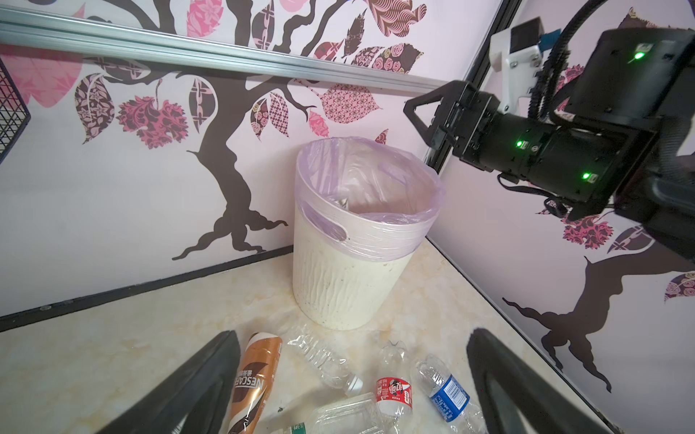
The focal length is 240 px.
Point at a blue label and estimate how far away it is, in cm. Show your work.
Position in the image: (452, 398)
Opposite edges: (438, 408), (462, 388)
Size in the image = √((462 - 438)² + (408 - 388)²) = 31 px
True size ≈ 5.3 cm
Distance from the camera = focal length · true size / size in the image = 240 · 5.3 / 31 = 41.0 cm
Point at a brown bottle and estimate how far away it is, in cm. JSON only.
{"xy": [254, 378], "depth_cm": 36.7}
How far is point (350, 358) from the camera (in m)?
0.477
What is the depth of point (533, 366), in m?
0.554
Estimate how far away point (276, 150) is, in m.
0.522
